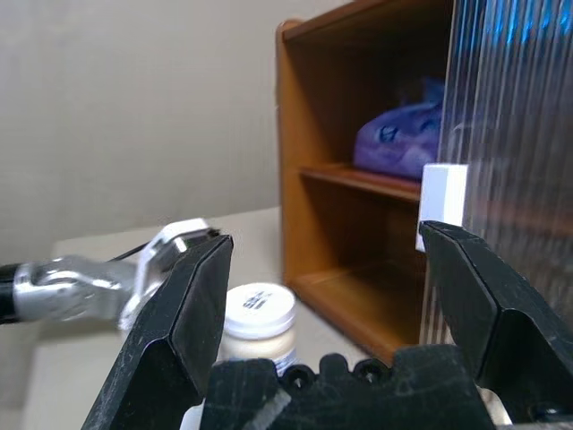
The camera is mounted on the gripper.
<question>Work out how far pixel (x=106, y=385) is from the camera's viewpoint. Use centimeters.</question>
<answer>6.0 centimeters</answer>
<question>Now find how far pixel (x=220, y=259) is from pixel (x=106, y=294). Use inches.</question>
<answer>10.4 inches</answer>
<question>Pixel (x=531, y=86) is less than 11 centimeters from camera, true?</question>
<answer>No</answer>
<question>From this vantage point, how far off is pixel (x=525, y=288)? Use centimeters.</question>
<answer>7.0 centimeters</answer>
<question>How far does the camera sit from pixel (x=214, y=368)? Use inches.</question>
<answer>2.4 inches</answer>
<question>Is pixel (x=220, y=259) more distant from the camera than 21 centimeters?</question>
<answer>No</answer>
